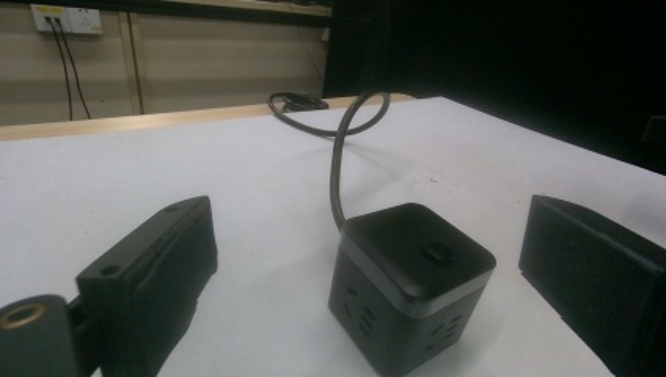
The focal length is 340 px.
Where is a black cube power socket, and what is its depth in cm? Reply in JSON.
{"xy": [412, 272], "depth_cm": 14.5}
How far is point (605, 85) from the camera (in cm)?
64.8
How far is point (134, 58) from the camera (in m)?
1.228
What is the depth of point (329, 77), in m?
1.642
